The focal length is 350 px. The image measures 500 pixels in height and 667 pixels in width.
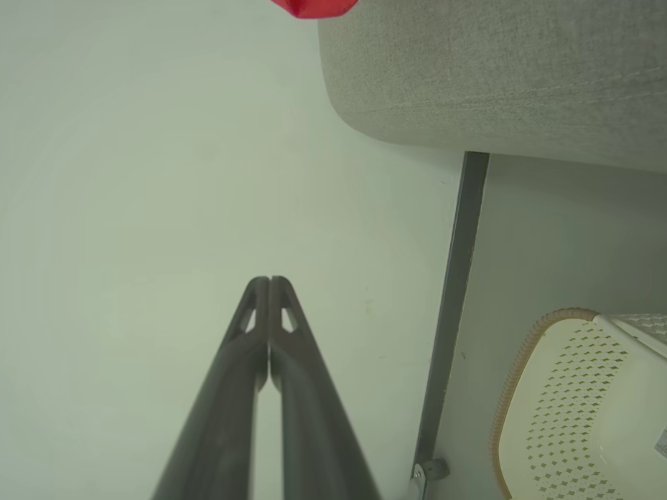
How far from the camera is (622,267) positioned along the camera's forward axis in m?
0.479

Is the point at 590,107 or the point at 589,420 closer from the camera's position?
the point at 590,107

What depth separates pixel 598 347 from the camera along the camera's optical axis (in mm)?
439

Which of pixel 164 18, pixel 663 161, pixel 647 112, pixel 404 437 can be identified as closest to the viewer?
pixel 647 112

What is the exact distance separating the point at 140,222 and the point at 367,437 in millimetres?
721

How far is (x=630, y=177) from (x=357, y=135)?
357 millimetres

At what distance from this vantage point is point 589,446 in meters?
0.502

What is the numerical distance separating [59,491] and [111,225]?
646mm

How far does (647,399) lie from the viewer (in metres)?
0.446

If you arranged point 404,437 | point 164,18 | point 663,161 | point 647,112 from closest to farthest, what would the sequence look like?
point 647,112
point 663,161
point 164,18
point 404,437

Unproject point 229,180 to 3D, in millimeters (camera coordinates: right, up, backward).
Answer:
(-166, 112, -556)

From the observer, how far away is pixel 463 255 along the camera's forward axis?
0.732m

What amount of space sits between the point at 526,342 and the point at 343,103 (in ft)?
1.152

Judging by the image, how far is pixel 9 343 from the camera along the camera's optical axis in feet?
1.721

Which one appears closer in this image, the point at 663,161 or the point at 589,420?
the point at 663,161

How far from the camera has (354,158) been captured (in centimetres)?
60.7

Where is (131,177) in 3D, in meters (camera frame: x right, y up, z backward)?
(-0.306, 0.113, -0.509)

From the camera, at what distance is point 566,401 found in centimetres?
48.3

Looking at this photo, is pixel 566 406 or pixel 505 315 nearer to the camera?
pixel 566 406

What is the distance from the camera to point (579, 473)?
1.599ft

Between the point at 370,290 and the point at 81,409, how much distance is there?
2.035 feet

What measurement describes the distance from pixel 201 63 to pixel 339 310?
0.479 m

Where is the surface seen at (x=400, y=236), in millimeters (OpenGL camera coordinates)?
(122, 25, -684)
